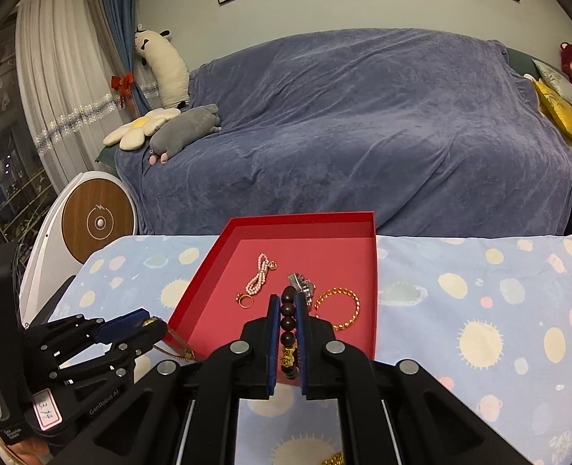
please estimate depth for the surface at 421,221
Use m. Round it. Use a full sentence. From the viewpoint of this photo, the surface at 421,221 is 0.71 metres away.
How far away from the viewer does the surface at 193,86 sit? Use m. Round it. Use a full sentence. The camera sees the surface at 193,86 at a depth of 1.35 metres.
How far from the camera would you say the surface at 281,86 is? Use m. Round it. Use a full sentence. The picture puts the surface at 281,86 at a depth of 1.05 metres.
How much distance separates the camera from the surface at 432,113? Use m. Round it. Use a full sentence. The picture puts the surface at 432,113 at a depth of 0.77 metres.
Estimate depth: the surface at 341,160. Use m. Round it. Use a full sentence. The surface at 341,160 is at a depth of 0.74 metres.
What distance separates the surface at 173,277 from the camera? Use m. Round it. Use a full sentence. Seen from the camera, the surface at 173,277 lies at a depth of 0.39 metres.
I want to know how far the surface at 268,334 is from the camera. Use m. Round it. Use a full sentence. In camera coordinates, the surface at 268,334 has a depth of 0.09 metres.
